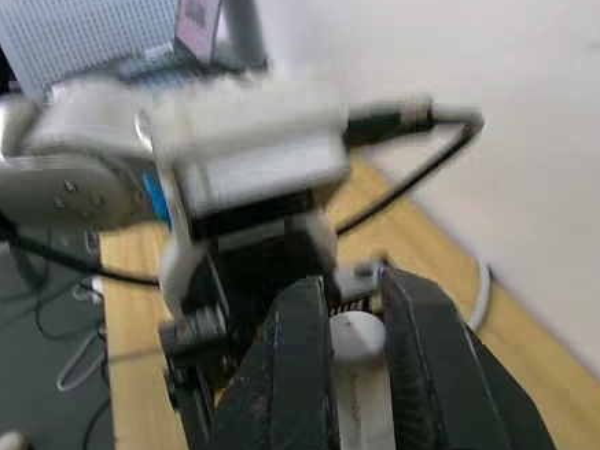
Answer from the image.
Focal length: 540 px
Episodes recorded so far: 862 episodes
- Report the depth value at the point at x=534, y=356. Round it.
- ~36 cm
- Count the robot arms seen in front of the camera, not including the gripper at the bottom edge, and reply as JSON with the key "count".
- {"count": 1}
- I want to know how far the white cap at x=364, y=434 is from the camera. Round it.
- ~10 cm
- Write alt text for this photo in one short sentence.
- A blurry view of a white robot arm above a wooden tabletop, with dark gripper fingers in the foreground.
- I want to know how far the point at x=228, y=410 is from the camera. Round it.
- ~7 cm
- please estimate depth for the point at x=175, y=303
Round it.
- ~21 cm
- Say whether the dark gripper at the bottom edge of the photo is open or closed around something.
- Closed around a white object
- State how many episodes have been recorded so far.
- 862 episodes
